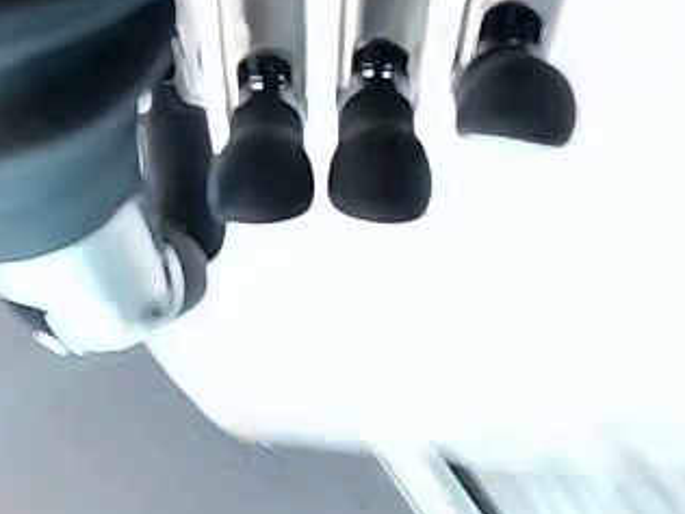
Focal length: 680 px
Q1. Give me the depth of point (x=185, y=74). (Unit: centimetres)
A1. 18.5 centimetres.

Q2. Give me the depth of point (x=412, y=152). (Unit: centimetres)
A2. 13.1 centimetres.

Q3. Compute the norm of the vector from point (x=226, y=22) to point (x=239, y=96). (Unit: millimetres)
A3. 15 millimetres.

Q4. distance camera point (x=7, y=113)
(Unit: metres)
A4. 0.065 metres.

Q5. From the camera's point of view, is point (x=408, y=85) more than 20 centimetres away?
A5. No.

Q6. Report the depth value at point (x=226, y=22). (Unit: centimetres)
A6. 13.3 centimetres.

